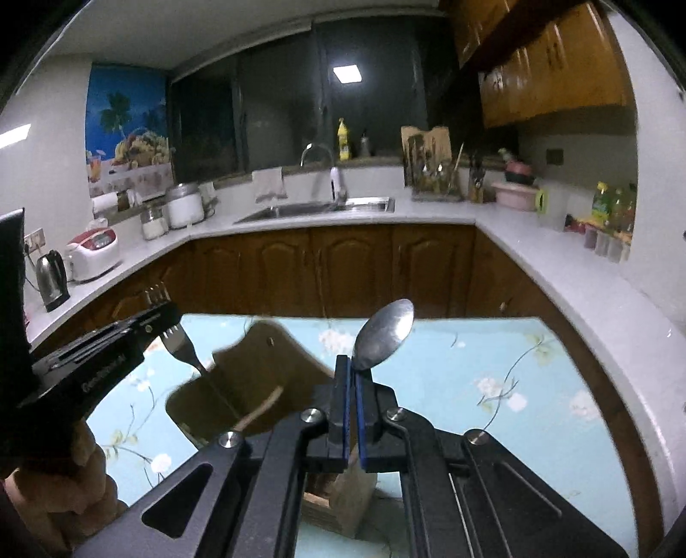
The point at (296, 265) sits 122.8 centimetres from the camera.
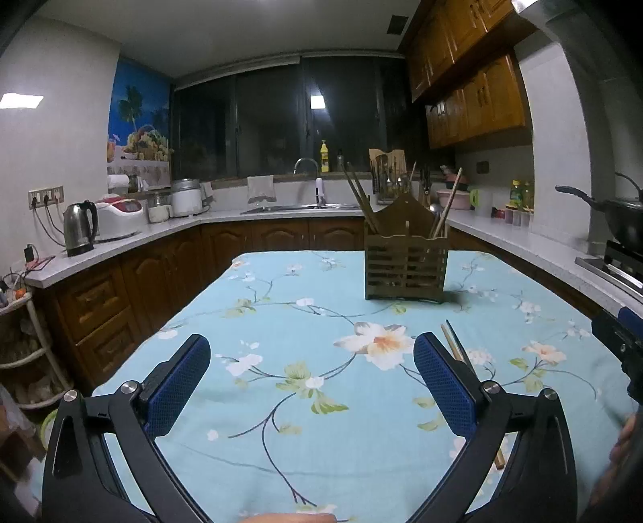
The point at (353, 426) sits 18.4 centimetres from the camera.
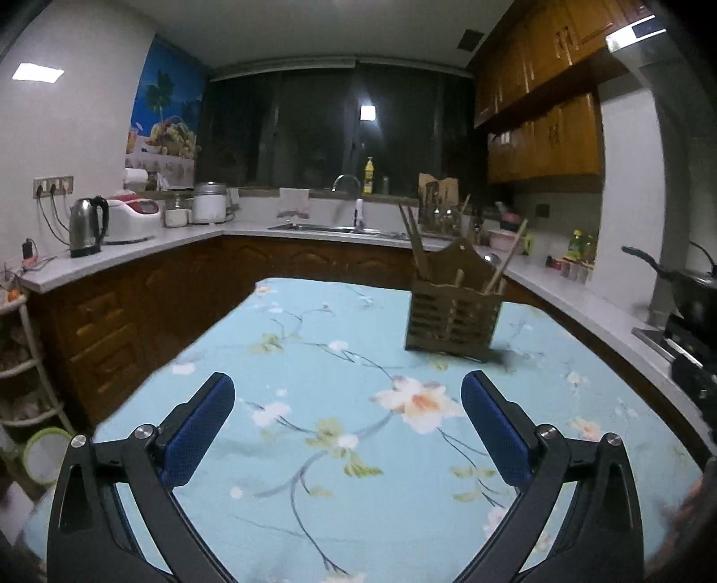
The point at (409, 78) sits 168.9 centimetres from the camera.
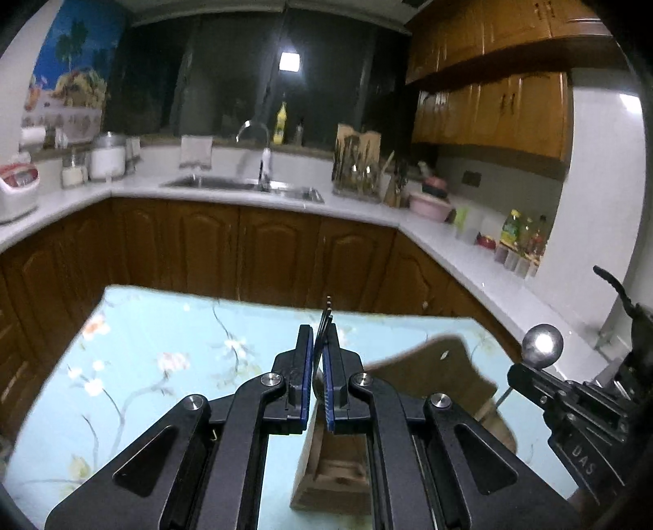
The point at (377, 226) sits 112.5 centimetres from the camera.
